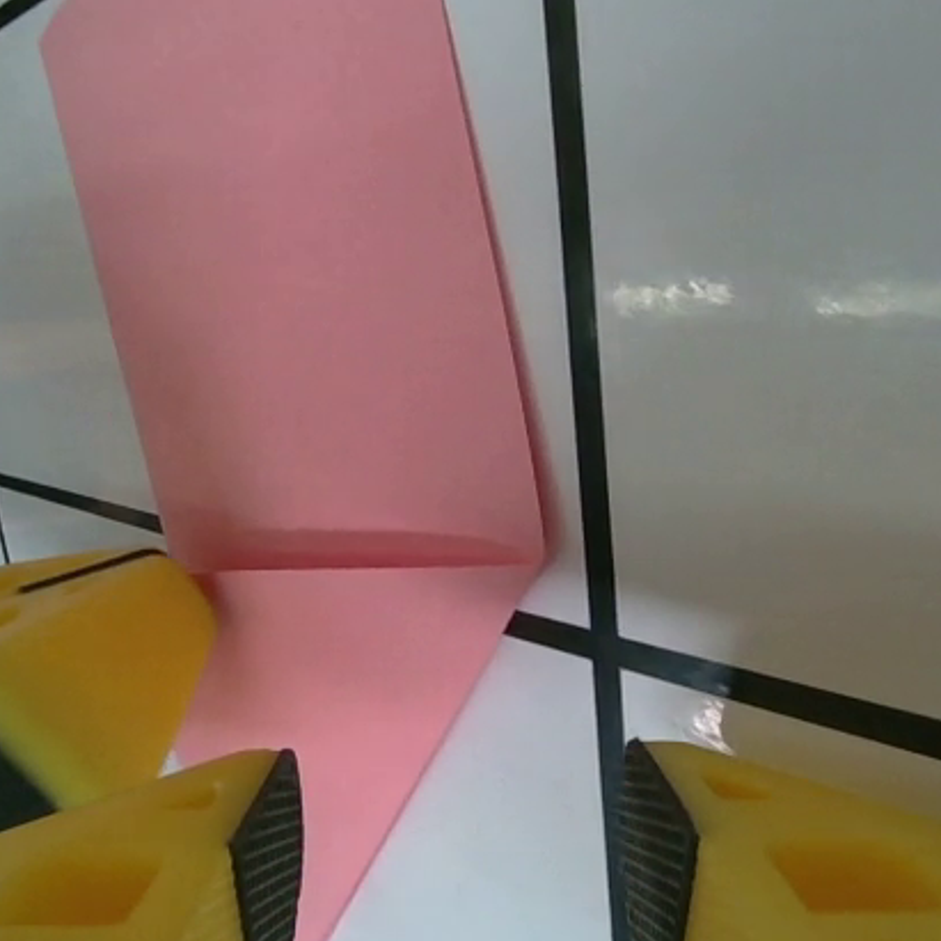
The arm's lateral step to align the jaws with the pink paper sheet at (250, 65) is 1 inch to the left.
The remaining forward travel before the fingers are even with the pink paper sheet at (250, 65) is 3 inches.
